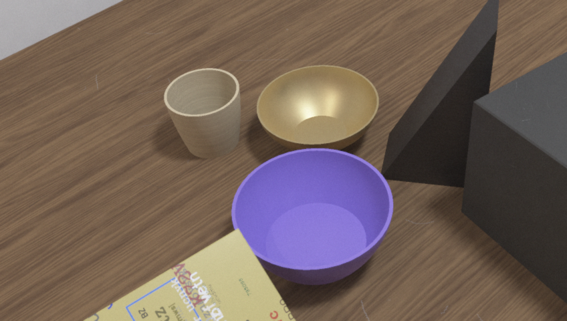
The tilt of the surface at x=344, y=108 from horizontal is 41 degrees.
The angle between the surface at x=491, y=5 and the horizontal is 63 degrees.
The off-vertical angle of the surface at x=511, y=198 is 0 degrees.
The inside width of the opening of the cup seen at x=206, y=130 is 4.8 cm.
